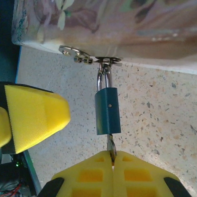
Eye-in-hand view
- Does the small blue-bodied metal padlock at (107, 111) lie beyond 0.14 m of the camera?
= Nope
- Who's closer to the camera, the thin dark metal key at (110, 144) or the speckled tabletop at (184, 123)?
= thin dark metal key
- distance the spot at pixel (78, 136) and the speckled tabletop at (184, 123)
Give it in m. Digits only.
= 0.147
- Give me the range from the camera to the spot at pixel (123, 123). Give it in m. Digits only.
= 0.155
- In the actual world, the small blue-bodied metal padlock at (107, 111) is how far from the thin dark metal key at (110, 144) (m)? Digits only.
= 0.019
